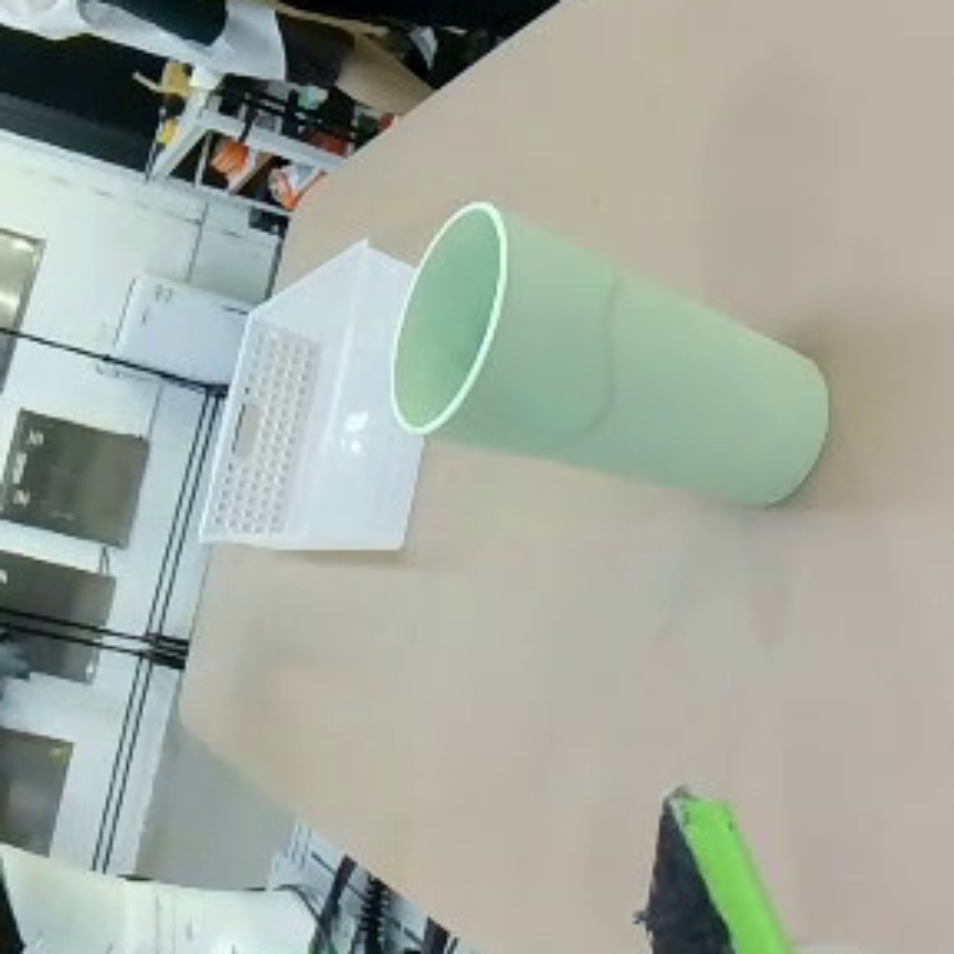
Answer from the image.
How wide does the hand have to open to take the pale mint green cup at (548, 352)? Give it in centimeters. 7 centimeters
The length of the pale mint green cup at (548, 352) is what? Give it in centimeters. 17 centimeters
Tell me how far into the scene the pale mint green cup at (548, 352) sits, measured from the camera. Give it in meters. 0.39 meters
